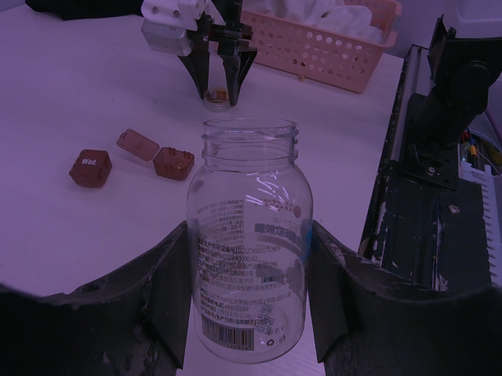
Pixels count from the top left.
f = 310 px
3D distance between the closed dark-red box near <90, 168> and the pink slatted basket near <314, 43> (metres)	0.351
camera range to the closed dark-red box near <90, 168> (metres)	0.306
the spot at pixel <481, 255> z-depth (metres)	0.306
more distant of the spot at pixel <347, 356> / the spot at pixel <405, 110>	spot at pixel <405, 110>
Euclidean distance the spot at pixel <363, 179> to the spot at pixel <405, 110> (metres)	0.177
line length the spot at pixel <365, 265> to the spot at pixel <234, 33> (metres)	0.292
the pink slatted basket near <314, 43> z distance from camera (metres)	0.453
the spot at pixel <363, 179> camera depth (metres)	0.366
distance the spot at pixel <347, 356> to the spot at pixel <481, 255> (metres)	0.304
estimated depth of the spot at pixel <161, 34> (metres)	0.266
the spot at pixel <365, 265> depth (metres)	0.091
